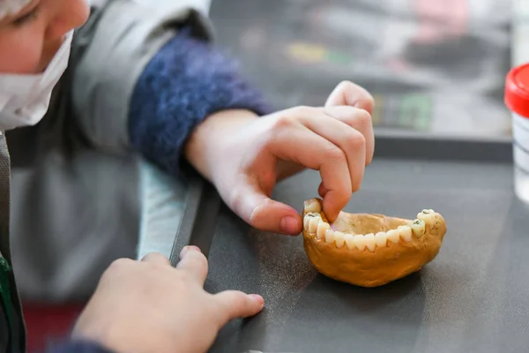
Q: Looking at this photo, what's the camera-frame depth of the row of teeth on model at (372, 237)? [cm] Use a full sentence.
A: The estimated depth of the row of teeth on model at (372, 237) from the camera is 57.5 centimeters.
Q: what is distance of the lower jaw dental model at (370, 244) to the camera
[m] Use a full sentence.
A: The camera is separated from the lower jaw dental model at (370, 244) by 0.573 meters.
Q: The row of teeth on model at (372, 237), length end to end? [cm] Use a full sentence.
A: In the real world, the longest dimension of the row of teeth on model at (372, 237) is about 6.4 centimeters.
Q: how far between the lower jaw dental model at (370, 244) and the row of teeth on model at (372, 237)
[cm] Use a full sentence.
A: The Euclidean distance from the lower jaw dental model at (370, 244) to the row of teeth on model at (372, 237) measures 0.4 centimeters.
